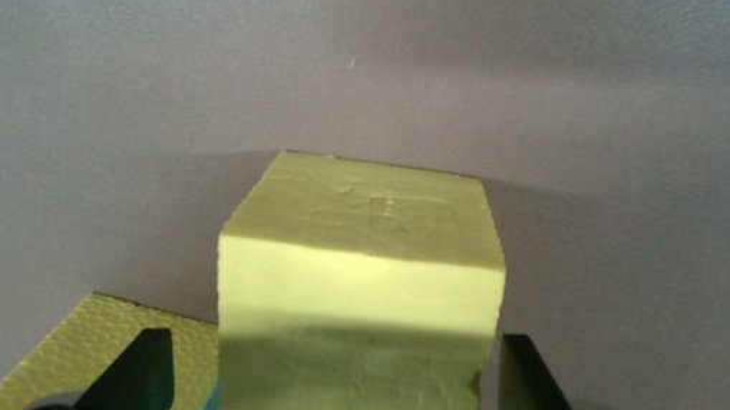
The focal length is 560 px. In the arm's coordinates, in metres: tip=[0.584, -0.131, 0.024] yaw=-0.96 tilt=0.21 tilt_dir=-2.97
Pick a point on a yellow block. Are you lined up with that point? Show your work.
Yellow block: at (362, 268)
Where the gripper would land: (336, 362)
Error right in the picture ≈ 0.011 m
Error up in the picture ≈ 0.047 m
Picture right, in the arm's axes = (cos(yaw), sin(yaw)) = (cos(-0.96), sin(-0.96)) = (0.574, -0.819)
Picture up, in the arm's axes = (-sin(yaw), cos(yaw)) = (0.819, 0.574)
Move = error right × picture right + error up × picture up = 0.011 × (0.574, -0.819) + 0.047 × (0.819, 0.574) = (0.045, 0.018) m
New position = tip + move = (0.584, -0.131) + (0.045, 0.018) = (0.629, -0.113) m
Distance to move = √(0.045² + 0.018²) = 0.048 m
Lined up (within 0.02 m)? 0.048 ≥ 0.02, so no
